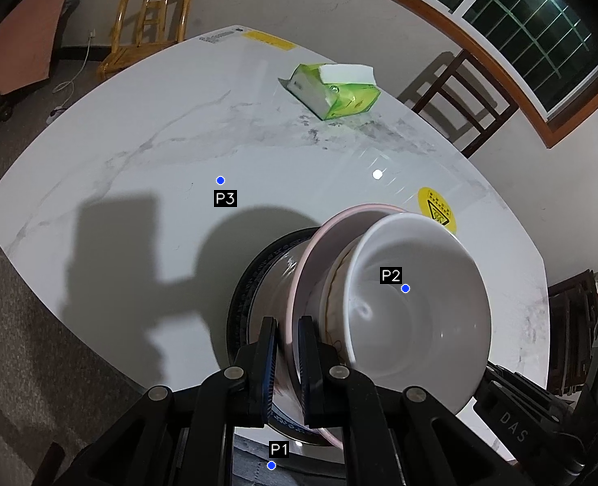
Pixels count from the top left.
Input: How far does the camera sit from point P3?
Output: ~25.3 cm
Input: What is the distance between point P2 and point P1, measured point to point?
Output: ~23.0 cm
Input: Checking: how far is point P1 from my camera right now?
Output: ~18.7 cm
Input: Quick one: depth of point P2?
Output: ~16.5 cm
